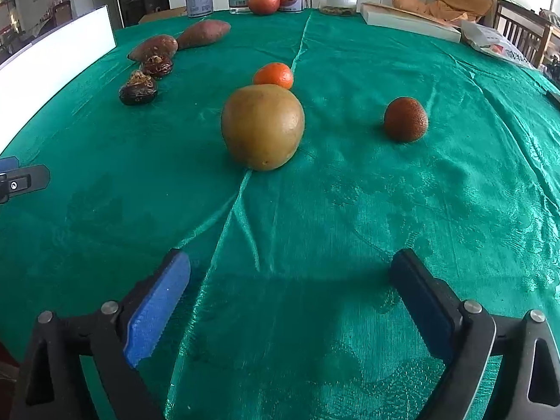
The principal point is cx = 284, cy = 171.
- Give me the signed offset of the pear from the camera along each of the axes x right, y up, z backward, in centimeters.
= (-1.3, 2.5, -12.7)
